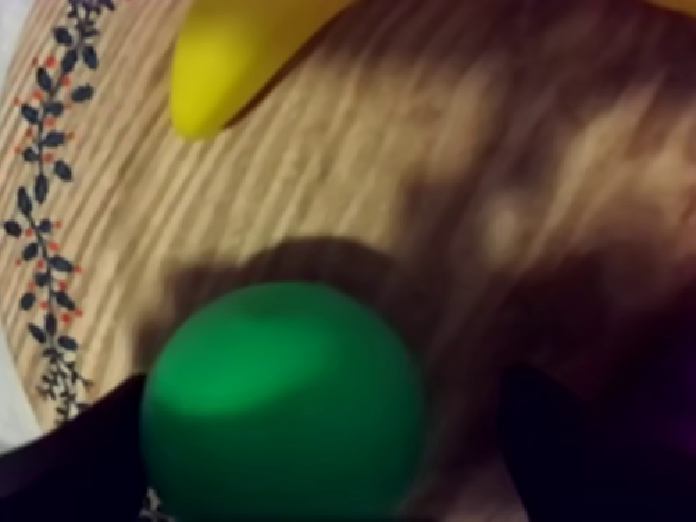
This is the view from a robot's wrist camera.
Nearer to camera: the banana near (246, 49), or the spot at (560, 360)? The banana near (246, 49).
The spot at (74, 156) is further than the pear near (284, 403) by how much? Roughly 42 millimeters.
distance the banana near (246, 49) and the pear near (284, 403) I get 72 millimeters.
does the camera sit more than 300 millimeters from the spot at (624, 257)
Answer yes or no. no
